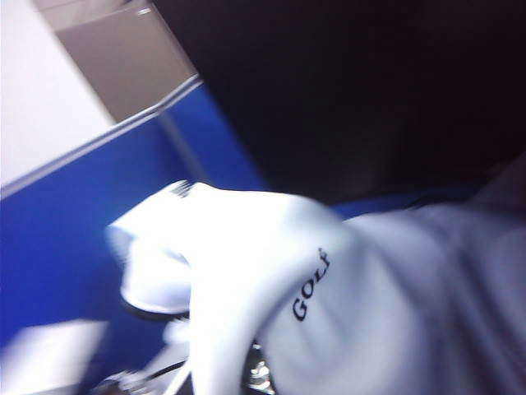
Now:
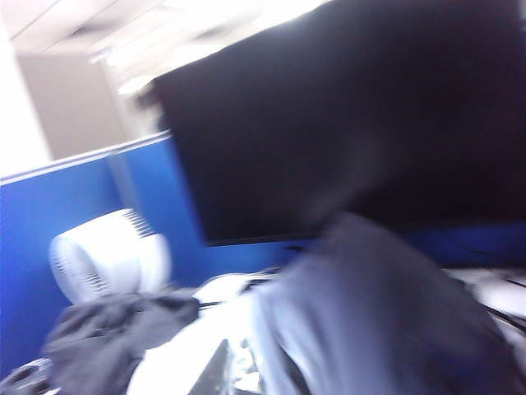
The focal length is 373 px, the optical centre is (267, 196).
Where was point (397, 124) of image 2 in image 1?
out of view
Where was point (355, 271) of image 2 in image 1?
out of view
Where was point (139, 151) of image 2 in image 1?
[182, 102]
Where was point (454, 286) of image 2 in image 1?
out of view
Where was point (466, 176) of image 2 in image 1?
out of view
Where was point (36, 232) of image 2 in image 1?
[84, 226]
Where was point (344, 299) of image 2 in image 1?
out of view
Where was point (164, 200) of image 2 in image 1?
[226, 157]
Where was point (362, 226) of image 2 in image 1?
out of view
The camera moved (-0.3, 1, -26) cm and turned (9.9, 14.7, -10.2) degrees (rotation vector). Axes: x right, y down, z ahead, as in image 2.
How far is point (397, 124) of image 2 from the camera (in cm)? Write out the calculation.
In image 1: out of view, so can't triangulate
Depth by eye ≈ 54.0 cm
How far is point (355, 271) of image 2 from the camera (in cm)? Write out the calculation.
In image 1: out of view, so can't triangulate
Depth by eye ≈ 44.0 cm
